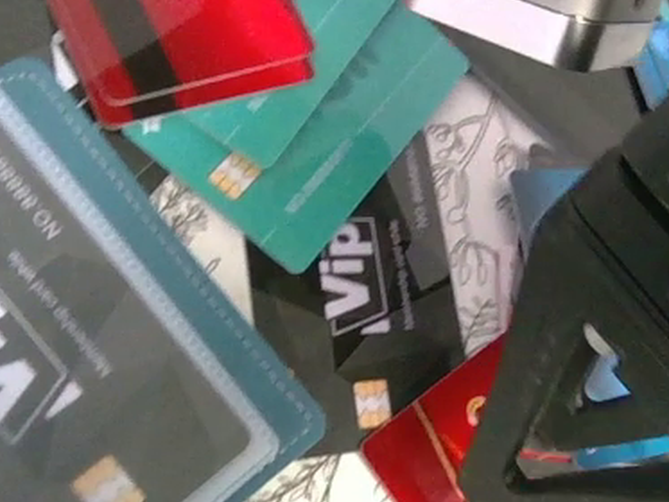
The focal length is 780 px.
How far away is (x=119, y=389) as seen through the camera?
0.153 metres

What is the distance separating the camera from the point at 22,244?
0.157 m

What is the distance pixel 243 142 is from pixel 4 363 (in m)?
0.074

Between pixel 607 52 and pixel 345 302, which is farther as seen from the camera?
pixel 345 302

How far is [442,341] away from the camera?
197mm

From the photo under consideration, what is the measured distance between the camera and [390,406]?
0.611 ft

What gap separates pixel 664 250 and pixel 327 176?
0.365ft

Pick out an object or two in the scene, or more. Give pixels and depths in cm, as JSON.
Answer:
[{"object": "card holder", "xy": [214, 345], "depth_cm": 16.1}]

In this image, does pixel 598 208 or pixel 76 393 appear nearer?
pixel 598 208

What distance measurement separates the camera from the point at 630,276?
10.7cm

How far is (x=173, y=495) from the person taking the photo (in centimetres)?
15.0

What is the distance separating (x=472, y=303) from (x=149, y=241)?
0.278ft

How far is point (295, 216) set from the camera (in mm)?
193

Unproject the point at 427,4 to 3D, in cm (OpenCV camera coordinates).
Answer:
(1.7, -4.4, 14.2)

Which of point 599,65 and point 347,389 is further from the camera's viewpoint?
point 347,389

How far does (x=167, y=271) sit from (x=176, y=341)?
0.051 feet

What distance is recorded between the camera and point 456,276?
205mm

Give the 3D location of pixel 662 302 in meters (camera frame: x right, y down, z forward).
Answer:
(0.046, 0.007, 0.103)
